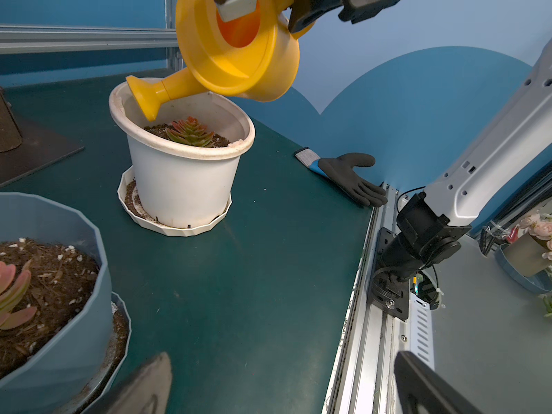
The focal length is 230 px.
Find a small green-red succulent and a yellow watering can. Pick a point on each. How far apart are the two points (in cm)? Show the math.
Small green-red succulent: at (189, 132), depth ≈ 29.8 cm
Yellow watering can: at (240, 55), depth ≈ 20.2 cm
Difference across the image ≈ 8.8 cm
Depth difference = 29.8 - 20.2 = 9.6 cm
Distance = sqrt(difference across the image^2 + depth difference^2) = sqrt(8.8^2 + 9.6^2) = 13.0 cm
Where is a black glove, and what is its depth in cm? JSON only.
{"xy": [336, 168], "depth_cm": 55.3}
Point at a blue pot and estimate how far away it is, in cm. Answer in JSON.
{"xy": [37, 397], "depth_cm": 13.4}
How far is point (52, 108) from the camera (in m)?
0.41
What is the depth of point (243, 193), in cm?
43.8
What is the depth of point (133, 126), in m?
0.23
